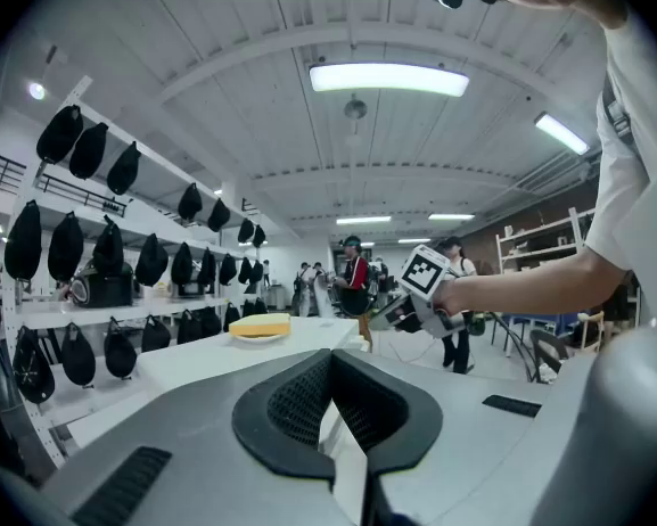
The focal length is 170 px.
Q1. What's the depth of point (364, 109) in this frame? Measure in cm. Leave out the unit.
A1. 115.7

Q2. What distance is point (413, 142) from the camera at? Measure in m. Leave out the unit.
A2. 1.956

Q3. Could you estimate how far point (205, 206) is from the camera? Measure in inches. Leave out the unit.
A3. 52.2

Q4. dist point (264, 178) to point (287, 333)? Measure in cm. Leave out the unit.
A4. 303.6

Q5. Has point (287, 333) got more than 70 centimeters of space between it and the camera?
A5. Nope.

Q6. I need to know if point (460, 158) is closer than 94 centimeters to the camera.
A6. Nope.

